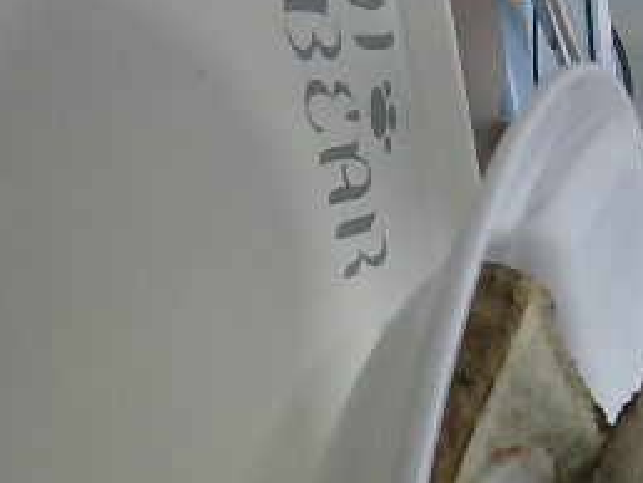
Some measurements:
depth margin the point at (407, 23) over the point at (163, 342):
0.121 m
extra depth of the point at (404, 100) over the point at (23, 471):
0.159 m
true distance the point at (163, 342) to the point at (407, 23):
0.158 m
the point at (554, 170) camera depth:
0.215 m
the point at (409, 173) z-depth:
0.349 m
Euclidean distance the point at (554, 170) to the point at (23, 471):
0.108 m
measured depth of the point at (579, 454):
0.180 m
